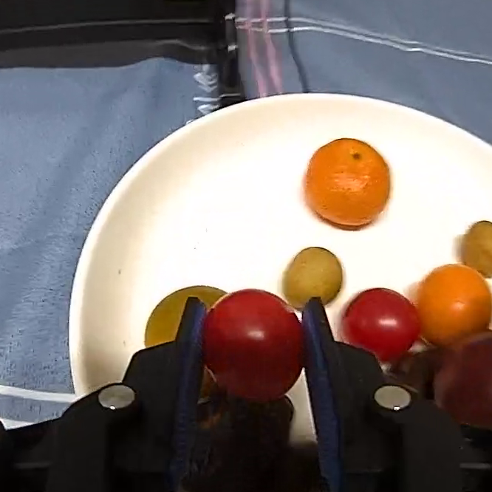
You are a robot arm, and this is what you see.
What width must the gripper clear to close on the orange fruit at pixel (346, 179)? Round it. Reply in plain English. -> I'd put it at 4cm.
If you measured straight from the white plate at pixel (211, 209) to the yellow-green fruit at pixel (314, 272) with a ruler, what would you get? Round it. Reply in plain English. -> Close to 6cm.
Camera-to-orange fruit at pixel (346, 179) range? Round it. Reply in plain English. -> Roughly 21cm from the viewpoint.
